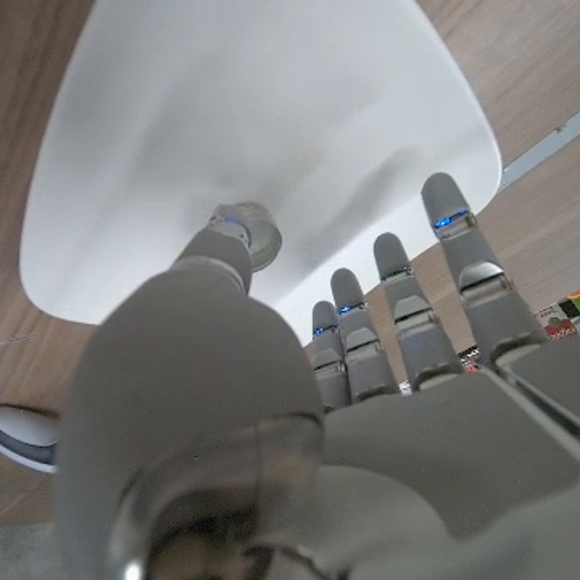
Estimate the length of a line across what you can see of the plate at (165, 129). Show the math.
Actual size: about 21.9 cm
Edges: (34, 170), (501, 170)
Size in pixels = 501 - 34 = 467 px
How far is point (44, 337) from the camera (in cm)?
24.9
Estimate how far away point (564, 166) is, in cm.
23.7
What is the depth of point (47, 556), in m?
0.660
